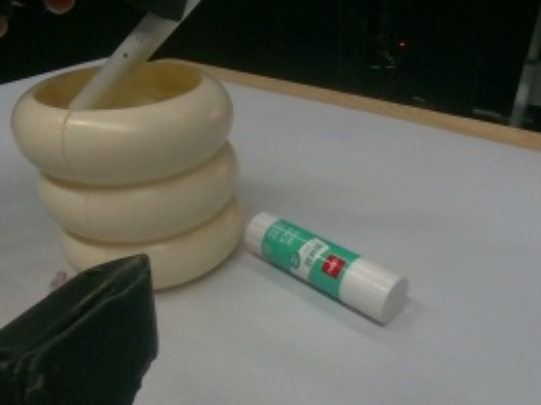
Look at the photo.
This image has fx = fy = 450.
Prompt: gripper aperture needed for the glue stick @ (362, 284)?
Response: The glue stick @ (362, 284) measures 0.023 m across.

